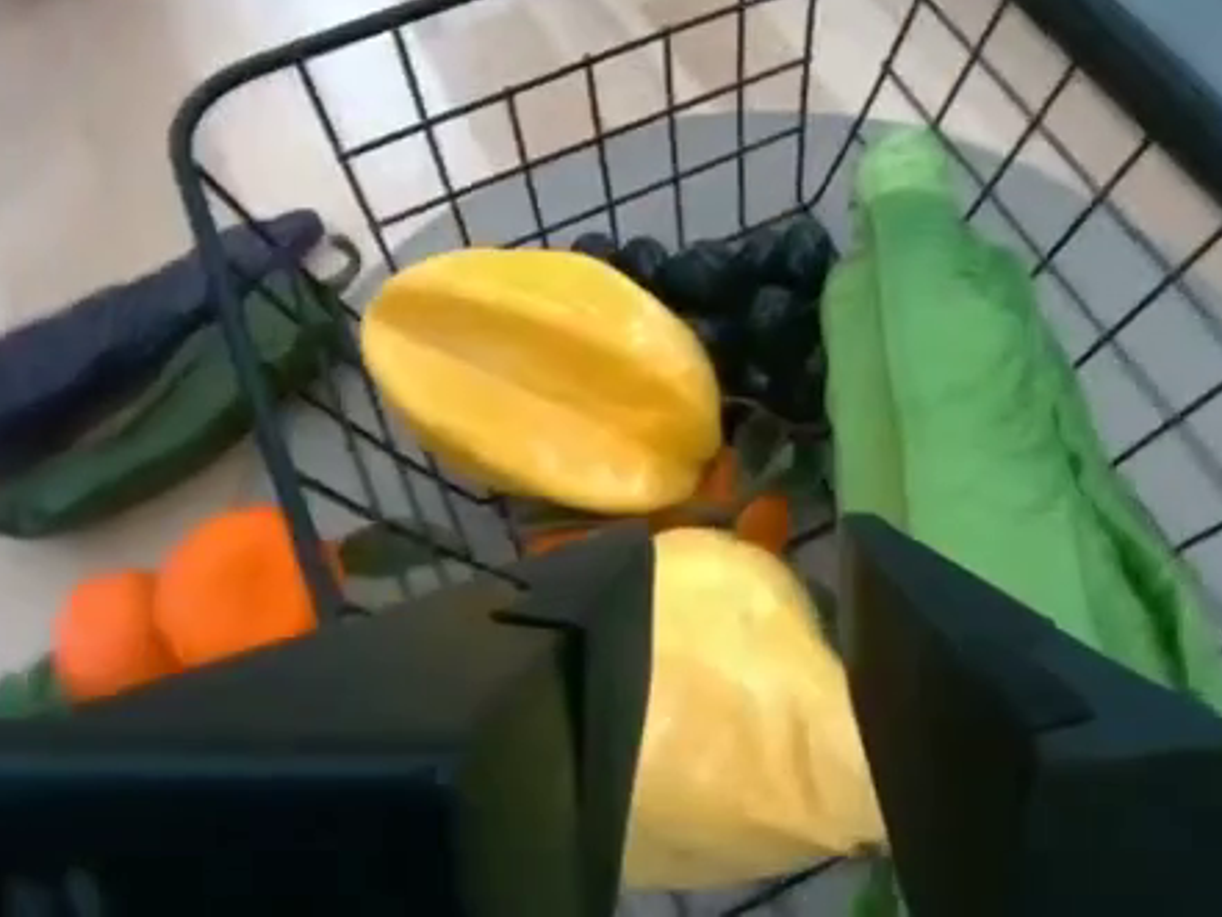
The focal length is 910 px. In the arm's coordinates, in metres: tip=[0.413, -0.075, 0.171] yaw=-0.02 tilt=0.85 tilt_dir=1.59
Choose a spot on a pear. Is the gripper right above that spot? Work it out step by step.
Pear: at (730, 724)
Going straight down, the gripper lands at: (726, 684)
Error right in the picture ~ 0.000 m
Error up in the picture ~ -0.007 m
Picture right, in the arm's axes = (cos(yaw), sin(yaw)) = (cos(-0.02), sin(-0.02)) = (1.000, -0.020)
Picture up, in the arm's axes = (-sin(yaw), cos(yaw)) = (0.020, 1.000)
Move = error right * picture right + error up * picture up = 0.000 * (1.000, -0.020) + (-0.007) * (0.020, 1.000) = (0.000, -0.007) m
New position = tip + move = (0.413, -0.075) + (0.000, -0.007) = (0.413, -0.082) m
Distance to move = sqrt(0.000**2 + (-0.007)**2) = 0.007 m
Lined up (within 0.02 m)? 0.007 < 0.02, so yes
